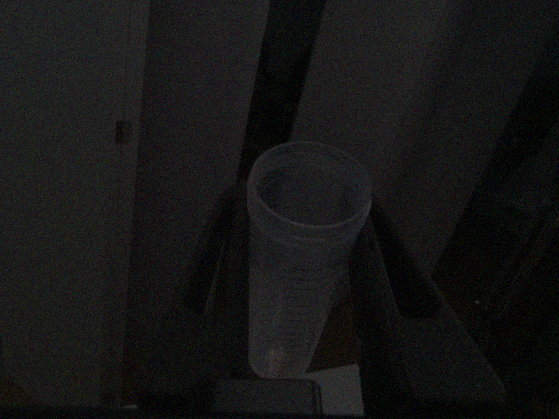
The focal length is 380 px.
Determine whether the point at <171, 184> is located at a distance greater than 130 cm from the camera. no
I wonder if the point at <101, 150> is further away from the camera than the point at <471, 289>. no
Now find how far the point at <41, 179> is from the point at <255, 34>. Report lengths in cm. 55.8 cm
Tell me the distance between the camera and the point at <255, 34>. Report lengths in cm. 81.8 cm
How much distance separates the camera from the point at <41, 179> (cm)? 78.7 cm
